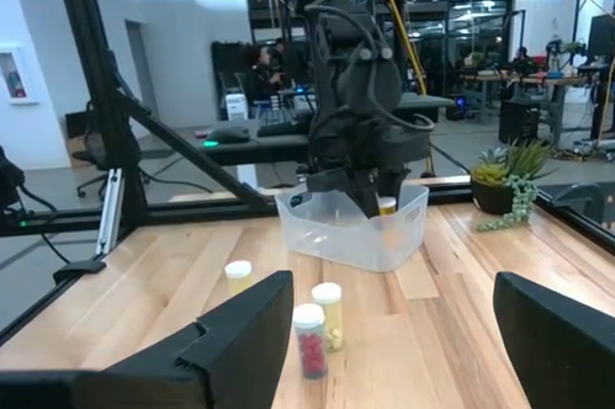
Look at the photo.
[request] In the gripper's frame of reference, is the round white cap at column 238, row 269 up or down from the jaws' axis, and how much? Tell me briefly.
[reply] Go 5.6 inches down.
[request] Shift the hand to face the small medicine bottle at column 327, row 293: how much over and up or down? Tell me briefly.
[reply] Move 1.6 inches to the left and 5.5 inches down.
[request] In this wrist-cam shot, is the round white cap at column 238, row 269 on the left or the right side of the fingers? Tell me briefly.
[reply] The answer is left.
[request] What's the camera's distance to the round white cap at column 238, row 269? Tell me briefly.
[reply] About 16.6 inches from the camera.
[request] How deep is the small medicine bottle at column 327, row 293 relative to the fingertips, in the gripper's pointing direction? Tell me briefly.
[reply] Around 9.0 inches forward.
